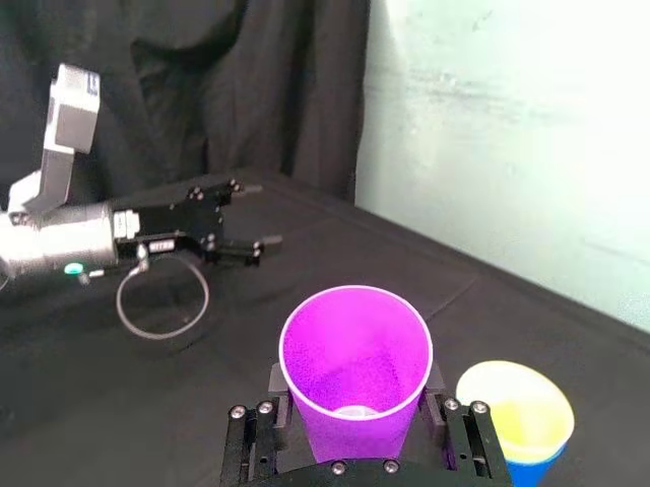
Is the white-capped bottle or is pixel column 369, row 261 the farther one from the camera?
not in this picture

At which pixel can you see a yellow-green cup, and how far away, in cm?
column 515, row 417, 24.1 centimeters

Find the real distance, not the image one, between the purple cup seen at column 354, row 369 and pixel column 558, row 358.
29.0 centimeters

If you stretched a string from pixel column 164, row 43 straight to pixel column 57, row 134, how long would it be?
52.7 centimeters

